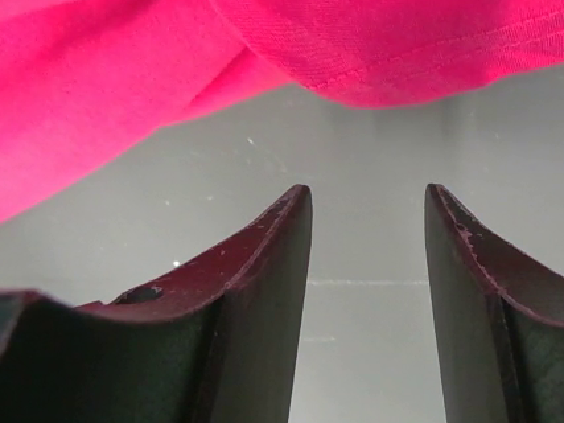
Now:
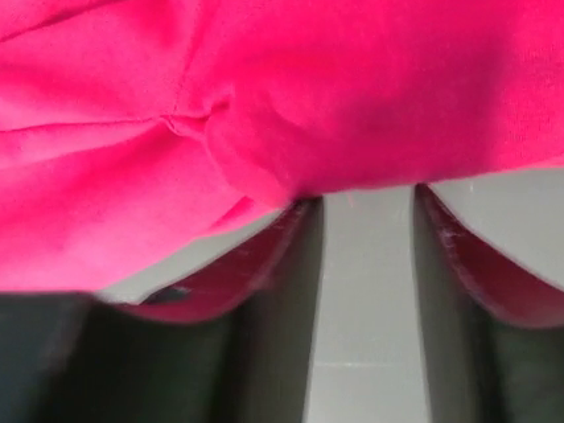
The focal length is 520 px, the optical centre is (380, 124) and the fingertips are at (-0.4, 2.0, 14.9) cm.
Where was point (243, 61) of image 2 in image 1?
out of view
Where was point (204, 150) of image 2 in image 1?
out of view
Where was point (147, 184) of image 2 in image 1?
[125, 43]
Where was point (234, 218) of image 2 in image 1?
[220, 91]
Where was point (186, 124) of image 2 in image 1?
out of view
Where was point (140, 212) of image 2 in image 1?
[115, 79]
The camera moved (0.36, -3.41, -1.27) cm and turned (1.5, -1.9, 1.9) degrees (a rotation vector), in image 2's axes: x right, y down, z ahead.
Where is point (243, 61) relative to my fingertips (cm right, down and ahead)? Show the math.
Same point in image 1: out of view, so can't triangulate
Estimated depth ≈ 12.9 cm
Right of the camera = (x − centre x) × depth / focal length = (243 − 380) × 12.9 / 520 = -3.4 cm
Down from the camera = (y − centre y) × depth / focal length = (61 − 124) × 12.9 / 520 = -1.6 cm
From the fingertips = (right, down, depth) − fingertips = (-3.4, -1.6, 12.9) − (-0.4, 2.0, 14.9) = (-3.0, -3.6, -2.0) cm
Would the fingertips close on that exact spot? no
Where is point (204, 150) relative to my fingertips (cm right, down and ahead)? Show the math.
Same point in image 1: out of view, so can't triangulate
Estimated depth ≈ 14.9 cm
Right of the camera = (x − centre x) × depth / focal length = (204 − 380) × 14.9 / 520 = -5.0 cm
Down from the camera = (y − centre y) × depth / focal length = (150 − 124) × 14.9 / 520 = 0.7 cm
From the fingertips = (right, down, depth) − fingertips = (-5.0, 0.7, 14.9) − (-0.4, 2.0, 14.9) = (-4.6, -1.3, 0.0) cm
Would the fingertips close on that exact spot? maybe
